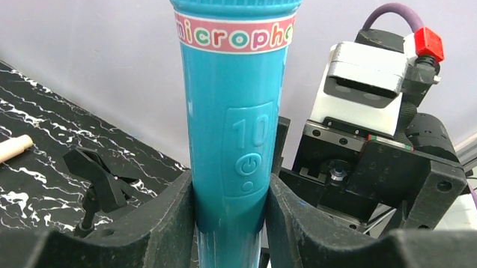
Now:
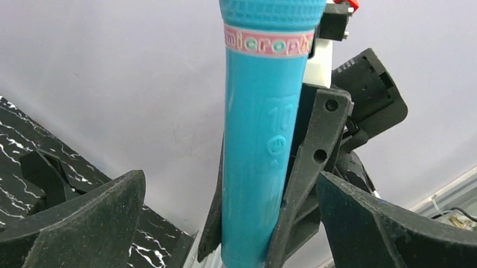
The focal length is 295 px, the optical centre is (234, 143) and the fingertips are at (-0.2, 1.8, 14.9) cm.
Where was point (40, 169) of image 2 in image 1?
[82, 164]
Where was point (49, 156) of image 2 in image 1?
[87, 152]
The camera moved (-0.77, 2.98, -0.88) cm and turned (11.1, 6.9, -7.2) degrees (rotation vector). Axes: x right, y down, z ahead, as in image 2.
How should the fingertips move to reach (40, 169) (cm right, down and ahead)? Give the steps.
Same point in image 1: (82, 164)
Lens distortion: small
With the camera's turn undone = (82, 164) rotated by (-11.1, -6.9, 7.2) degrees = (23, 203)
Parallax in y = 203 - 169 = 34 px
Pixels from centre = 203 - 143 = 60 px
Depth = (focal length · move down - pixels from centre · move ahead) / parallax = (295 · 2.98 - 60 · (-0.88)) / 34 = (879.1 - (-52.8)) / 34 = 931.9 / 34 = 27.4 cm
Right of the camera ≈ -18.3 cm
Down from the camera ≈ 2.5 cm
Offset = (right, down, depth) - fingertips = (-18.3, 2.5, 27.4) - (-0.2, 1.8, 14.9) = (-18.1, 0.7, 12.5) cm
Between the fingers? no
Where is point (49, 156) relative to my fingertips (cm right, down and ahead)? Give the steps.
Same point in image 1: (87, 152)
Lens distortion: small
With the camera's turn undone = (87, 152) rotated by (-11.1, -6.9, 7.2) degrees = (32, 190)
Parallax in y = 190 - 156 = 34 px
Pixels from centre = 190 - 143 = 47 px
Depth = (focal length · move down - pixels from centre · move ahead) / parallax = (295 · 2.98 - 47 · (-0.88)) / 34 = (879.1 - (-41.36)) / 34 = 920.46 / 34 = 27.1 cm
Right of the camera ≈ -17.3 cm
Down from the camera ≈ 1.3 cm
Offset = (right, down, depth) - fingertips = (-17.3, 1.3, 27.1) - (-0.2, 1.8, 14.9) = (-17.1, -0.5, 12.2) cm
Between the fingers? no
